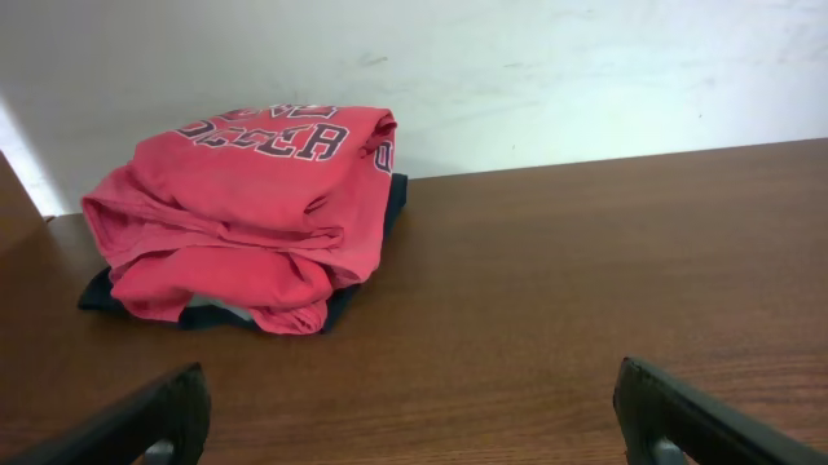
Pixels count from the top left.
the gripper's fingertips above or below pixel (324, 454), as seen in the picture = above
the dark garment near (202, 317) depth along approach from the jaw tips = 23.4 cm
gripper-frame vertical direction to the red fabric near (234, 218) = down
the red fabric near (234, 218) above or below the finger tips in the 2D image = above
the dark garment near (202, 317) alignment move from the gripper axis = 19.1 cm to the left and 16.1 cm down
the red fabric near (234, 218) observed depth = 32.7 cm
